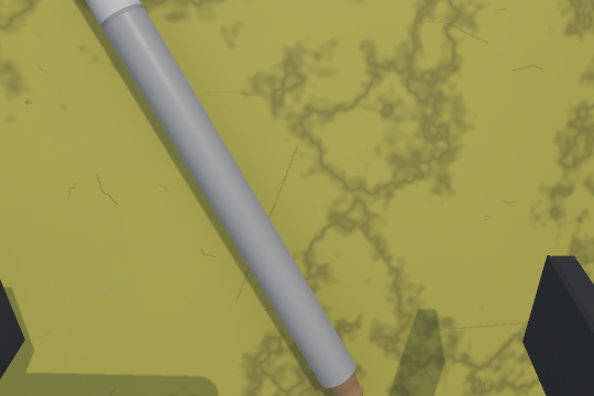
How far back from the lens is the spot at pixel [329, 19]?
roughly 5.1 in

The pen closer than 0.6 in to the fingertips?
nope

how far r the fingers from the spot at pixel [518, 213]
roughly 3.2 in

